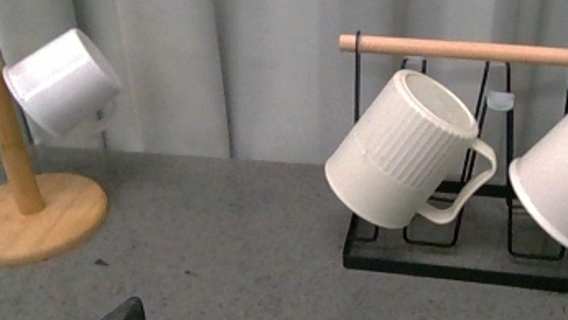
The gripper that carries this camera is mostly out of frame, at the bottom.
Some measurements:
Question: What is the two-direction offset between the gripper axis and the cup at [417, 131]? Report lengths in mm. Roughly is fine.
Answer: Right 37mm; down 137mm.

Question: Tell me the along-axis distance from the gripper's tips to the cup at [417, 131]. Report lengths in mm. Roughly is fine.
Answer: Approx. 333mm.

